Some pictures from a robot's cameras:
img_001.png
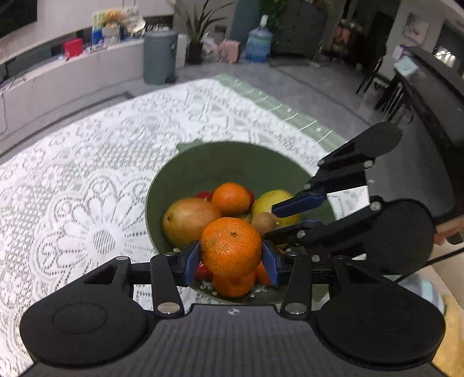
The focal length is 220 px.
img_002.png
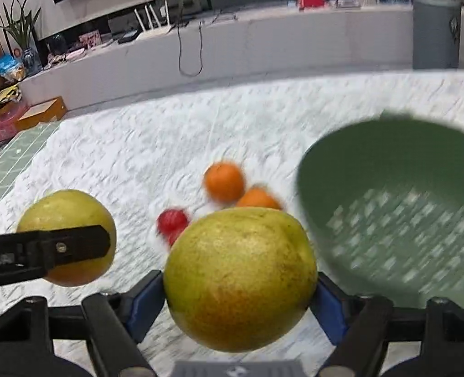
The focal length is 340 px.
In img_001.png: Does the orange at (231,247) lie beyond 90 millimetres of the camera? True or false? true
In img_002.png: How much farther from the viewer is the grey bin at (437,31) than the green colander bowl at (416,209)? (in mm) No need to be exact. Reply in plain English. I'd say 953 millimetres.
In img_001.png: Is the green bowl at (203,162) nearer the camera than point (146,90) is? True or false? true
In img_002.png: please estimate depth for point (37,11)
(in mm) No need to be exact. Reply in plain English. Depth: 1807 millimetres.
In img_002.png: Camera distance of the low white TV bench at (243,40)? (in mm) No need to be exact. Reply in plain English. The depth is 1662 millimetres.
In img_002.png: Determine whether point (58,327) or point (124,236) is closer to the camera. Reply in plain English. Point (58,327) is in front.
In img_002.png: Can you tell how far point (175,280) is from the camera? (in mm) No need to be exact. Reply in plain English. I'd say 121 millimetres.
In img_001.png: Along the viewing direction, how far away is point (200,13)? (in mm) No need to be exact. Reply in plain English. About 1445 millimetres from the camera.
